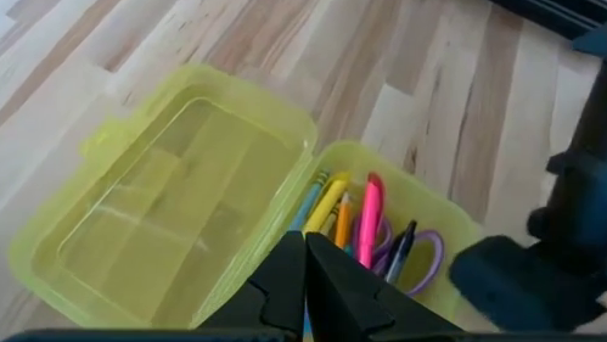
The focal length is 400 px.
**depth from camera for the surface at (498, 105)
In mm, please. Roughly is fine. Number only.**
438

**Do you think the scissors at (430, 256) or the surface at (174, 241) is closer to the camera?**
surface at (174, 241)

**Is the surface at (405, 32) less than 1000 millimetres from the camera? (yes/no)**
yes

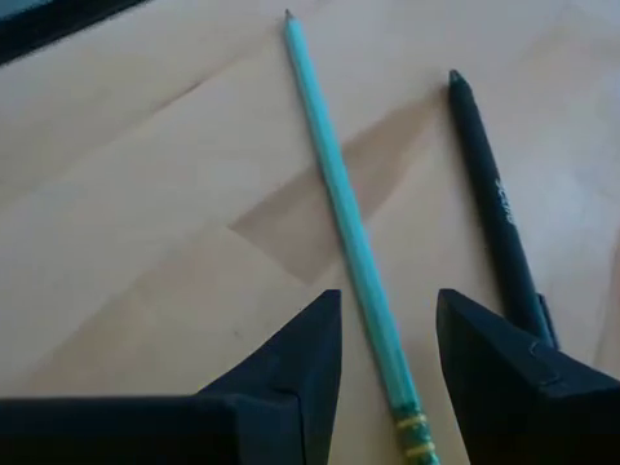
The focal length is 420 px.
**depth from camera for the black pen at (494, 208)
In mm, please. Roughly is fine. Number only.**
131

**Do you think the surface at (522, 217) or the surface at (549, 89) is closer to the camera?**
surface at (522, 217)

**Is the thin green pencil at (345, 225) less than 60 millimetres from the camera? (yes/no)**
no

